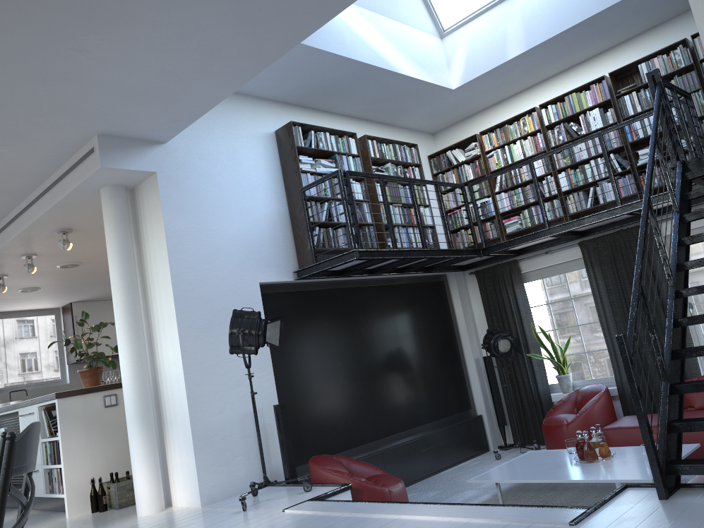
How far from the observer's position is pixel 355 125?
26.3 feet

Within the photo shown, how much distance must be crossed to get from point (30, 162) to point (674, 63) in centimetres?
665

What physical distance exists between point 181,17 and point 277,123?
3.08 meters

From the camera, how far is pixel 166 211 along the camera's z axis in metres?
5.78

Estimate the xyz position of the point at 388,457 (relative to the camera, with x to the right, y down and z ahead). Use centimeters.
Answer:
(40, 215, 708)

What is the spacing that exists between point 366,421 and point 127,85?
4346 mm

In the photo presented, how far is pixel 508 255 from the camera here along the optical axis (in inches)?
330

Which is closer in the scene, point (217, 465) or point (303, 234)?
point (217, 465)

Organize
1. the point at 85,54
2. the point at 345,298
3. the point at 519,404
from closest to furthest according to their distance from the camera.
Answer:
the point at 85,54 → the point at 345,298 → the point at 519,404

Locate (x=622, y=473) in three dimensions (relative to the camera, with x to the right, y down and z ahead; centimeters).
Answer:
(212, 164, 499)

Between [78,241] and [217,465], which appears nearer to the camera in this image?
[217,465]

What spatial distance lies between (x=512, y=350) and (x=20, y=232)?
612cm

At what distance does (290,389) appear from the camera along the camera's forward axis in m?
6.45

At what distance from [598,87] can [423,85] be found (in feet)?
6.68

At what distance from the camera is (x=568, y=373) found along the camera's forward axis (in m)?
8.01

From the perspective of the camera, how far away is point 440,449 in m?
7.74

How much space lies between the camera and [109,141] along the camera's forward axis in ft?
18.2

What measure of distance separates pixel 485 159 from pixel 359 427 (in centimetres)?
387

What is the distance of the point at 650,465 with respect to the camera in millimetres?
3222

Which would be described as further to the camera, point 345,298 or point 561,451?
point 345,298

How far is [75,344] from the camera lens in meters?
7.04

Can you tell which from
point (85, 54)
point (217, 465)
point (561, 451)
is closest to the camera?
point (85, 54)

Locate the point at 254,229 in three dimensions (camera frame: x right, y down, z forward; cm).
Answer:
(-101, -36, 646)
